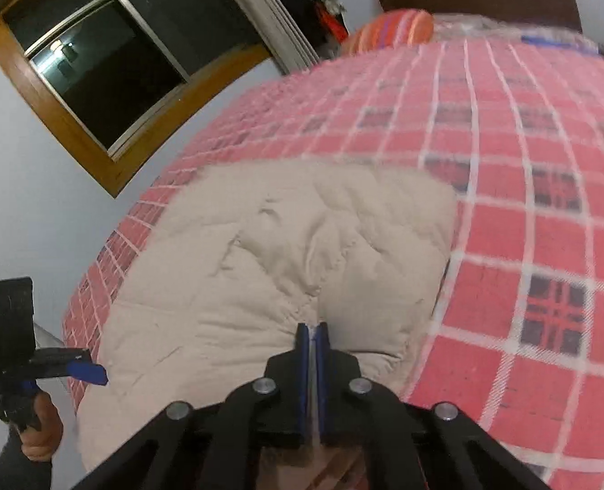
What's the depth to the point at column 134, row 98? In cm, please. 130.3 cm
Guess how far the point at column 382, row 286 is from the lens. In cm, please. 13.6 cm
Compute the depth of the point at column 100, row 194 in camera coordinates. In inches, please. 47.5 in
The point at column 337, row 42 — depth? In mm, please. 1918 mm
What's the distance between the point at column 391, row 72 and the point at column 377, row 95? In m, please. 0.110 m
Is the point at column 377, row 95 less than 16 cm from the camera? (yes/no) No
